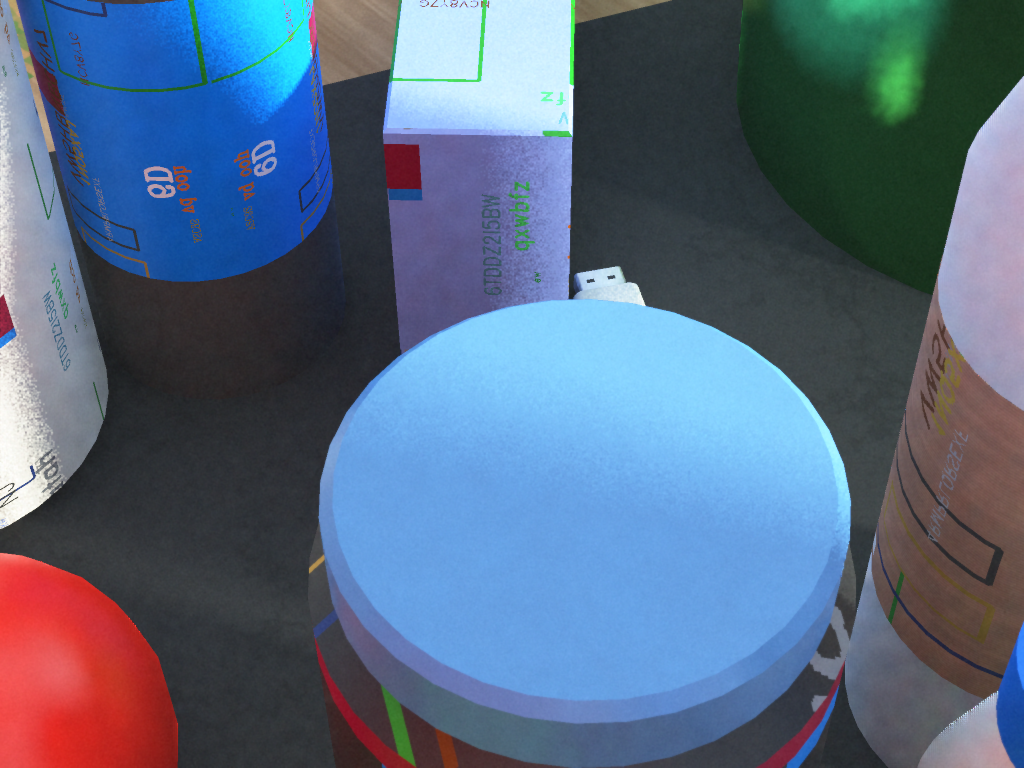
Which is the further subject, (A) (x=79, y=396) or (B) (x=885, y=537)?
(A) (x=79, y=396)

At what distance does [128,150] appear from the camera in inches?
14.64

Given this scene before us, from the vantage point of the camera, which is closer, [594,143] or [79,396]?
[79,396]

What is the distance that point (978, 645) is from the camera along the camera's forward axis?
319 mm

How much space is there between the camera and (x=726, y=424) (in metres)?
0.251

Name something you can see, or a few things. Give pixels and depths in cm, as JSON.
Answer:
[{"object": "jar", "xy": [581, 551], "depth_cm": 23.7}]

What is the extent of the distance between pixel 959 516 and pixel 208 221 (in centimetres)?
17.2

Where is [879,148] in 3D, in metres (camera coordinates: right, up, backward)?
(0.087, 0.056, -0.429)

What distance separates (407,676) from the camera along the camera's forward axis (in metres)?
0.230

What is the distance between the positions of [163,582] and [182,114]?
0.337 feet

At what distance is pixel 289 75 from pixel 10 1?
1.545 meters

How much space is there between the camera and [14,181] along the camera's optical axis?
351 mm

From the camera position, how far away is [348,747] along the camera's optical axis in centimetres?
25.8

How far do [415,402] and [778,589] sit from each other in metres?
0.057

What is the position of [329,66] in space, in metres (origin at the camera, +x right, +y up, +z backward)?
(-0.051, 0.089, -0.511)

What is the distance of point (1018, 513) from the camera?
0.954 feet

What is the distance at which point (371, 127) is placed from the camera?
1.619ft

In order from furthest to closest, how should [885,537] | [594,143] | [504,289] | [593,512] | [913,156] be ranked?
[594,143]
[913,156]
[504,289]
[885,537]
[593,512]
